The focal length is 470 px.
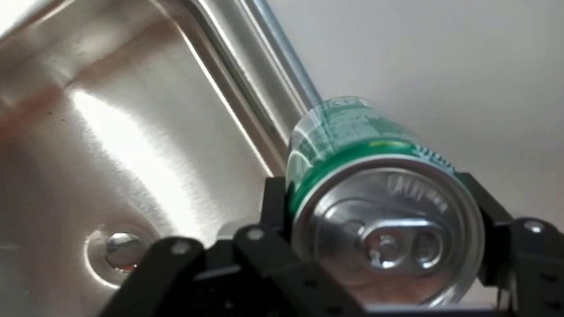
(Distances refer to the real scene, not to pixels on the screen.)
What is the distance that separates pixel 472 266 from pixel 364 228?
3.3cm

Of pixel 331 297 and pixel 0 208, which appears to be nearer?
pixel 331 297

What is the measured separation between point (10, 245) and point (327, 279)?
39.9cm

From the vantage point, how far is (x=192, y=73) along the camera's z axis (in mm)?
340

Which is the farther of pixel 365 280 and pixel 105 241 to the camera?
pixel 105 241

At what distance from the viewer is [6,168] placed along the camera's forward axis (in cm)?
38.5

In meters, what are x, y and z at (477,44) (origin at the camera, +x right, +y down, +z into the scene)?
(0.109, -0.064, 0.264)

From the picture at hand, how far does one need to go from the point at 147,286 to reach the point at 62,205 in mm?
331

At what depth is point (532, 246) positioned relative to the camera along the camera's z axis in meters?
0.117

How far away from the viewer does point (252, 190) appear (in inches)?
14.71

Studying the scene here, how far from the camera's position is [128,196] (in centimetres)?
39.2

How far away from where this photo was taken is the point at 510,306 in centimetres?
10.3

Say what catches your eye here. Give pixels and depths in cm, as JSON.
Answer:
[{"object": "drain", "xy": [123, 253], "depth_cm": 41.0}, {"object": "sink", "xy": [25, 234], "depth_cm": 40.6}]

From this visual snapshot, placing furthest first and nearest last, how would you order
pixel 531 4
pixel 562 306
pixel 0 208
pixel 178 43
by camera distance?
pixel 0 208 → pixel 178 43 → pixel 531 4 → pixel 562 306

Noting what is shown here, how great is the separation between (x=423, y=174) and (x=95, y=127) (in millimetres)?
307

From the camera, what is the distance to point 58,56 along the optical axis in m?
0.342

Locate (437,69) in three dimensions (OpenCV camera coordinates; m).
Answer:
(0.088, -0.051, 0.270)

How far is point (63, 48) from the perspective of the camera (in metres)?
0.334
